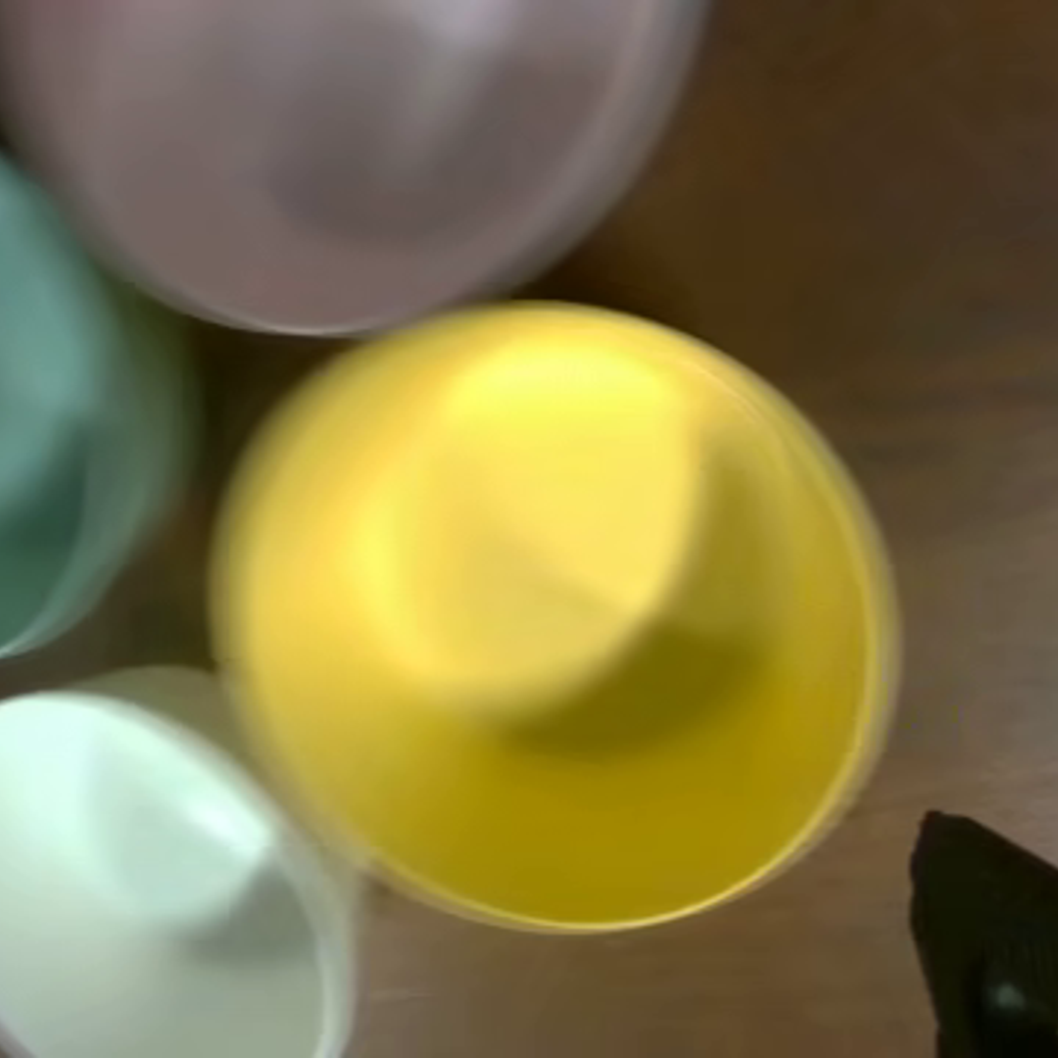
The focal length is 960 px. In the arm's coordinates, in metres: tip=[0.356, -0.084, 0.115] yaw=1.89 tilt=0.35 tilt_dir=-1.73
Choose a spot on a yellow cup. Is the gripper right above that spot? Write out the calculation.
Yellow cup: pixel (556, 627)
Where the gripper would land: (586, 540)
Error right in the picture ≈ -0.005 m
Error up in the picture ≈ -0.022 m
Picture right, in the arm's axes = (cos(yaw), sin(yaw)) = (cos(1.89), sin(1.89)) = (-0.314, 0.949)
Picture up, in the arm's axes = (-sin(yaw), cos(yaw)) = (-0.949, -0.314)
Move = error right * picture right + error up * picture up = -0.005 * (-0.314, 0.949) + (-0.022) * (-0.949, -0.314) = (0.022, 0.002) m
Goal = tip + move = (0.356, -0.084) + (0.022, 0.002) = (0.378, -0.082) m
Length of the move = sqrt(0.022^2 + 0.002^2) = 0.022 m
Lined up (within 0.02 m)? 0.022 >= 0.02, so no
